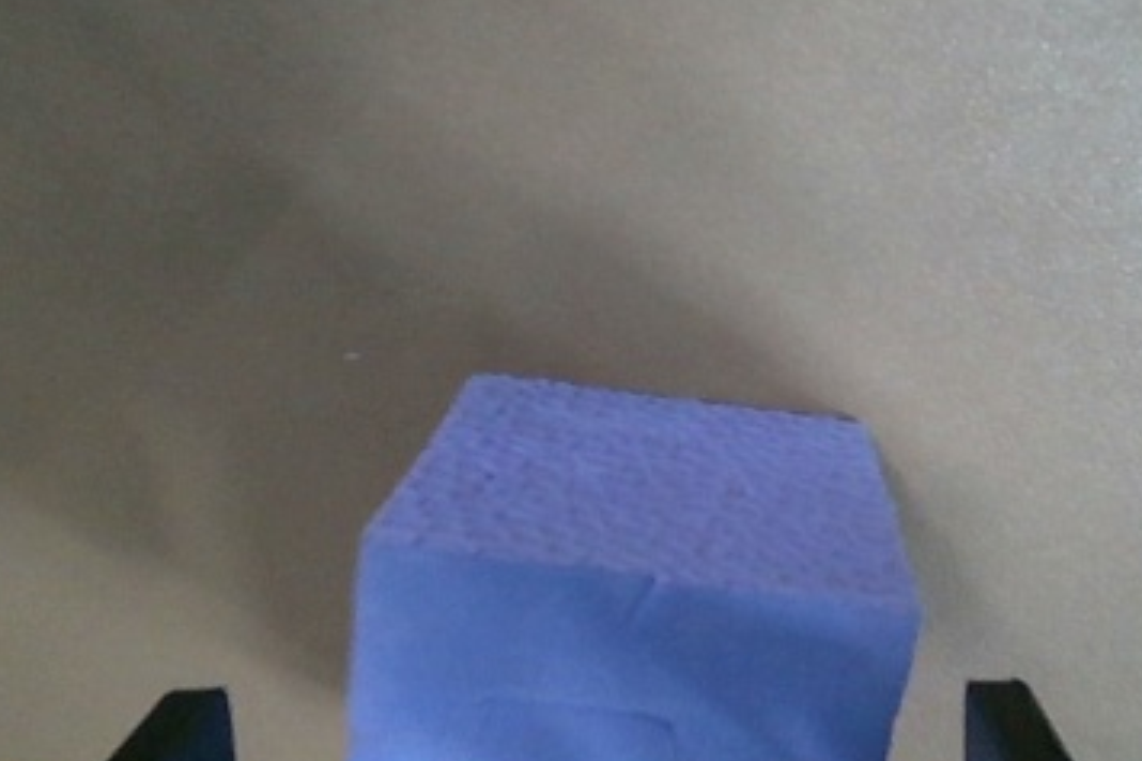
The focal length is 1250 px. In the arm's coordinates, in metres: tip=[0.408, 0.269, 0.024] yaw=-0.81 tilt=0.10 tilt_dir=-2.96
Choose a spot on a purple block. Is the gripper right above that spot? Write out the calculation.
Purple block: at (636, 611)
Spot straight below the gripper: (602, 701)
Offset right in the picture: about 0.008 m
Offset up in the picture: about 0.028 m
Picture right, in the arm's axes = (cos(yaw), sin(yaw)) = (cos(-0.81), sin(-0.81)) = (0.689, -0.724)
Picture up, in the arm's axes = (-sin(yaw), cos(yaw)) = (0.724, 0.689)
Move = offset right * picture right + offset up * picture up = 0.008 * (0.689, -0.724) + 0.028 * (0.724, 0.689) = (0.026, 0.013) m
Target = tip + move = (0.408, 0.269) + (0.026, 0.013) = (0.434, 0.282) m
Length of the move = sqrt(0.026^2 + 0.013^2) = 0.029 m
Lined up (within 0.02 m)? 0.029 >= 0.02, so no
